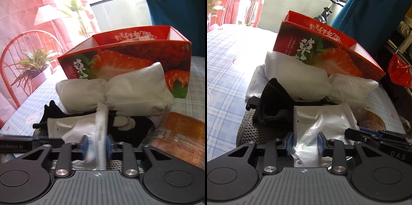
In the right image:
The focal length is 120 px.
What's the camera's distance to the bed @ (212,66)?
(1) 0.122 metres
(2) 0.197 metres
2
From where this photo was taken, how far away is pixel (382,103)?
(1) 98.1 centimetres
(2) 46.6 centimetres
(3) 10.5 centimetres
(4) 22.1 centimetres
2
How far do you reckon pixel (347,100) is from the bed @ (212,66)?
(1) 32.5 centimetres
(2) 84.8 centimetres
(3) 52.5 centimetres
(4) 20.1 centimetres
1
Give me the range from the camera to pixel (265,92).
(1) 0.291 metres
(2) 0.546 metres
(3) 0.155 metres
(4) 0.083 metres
3
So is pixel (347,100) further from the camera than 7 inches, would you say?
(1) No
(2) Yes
2
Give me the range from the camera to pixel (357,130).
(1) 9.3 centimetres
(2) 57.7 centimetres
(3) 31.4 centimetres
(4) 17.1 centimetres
4
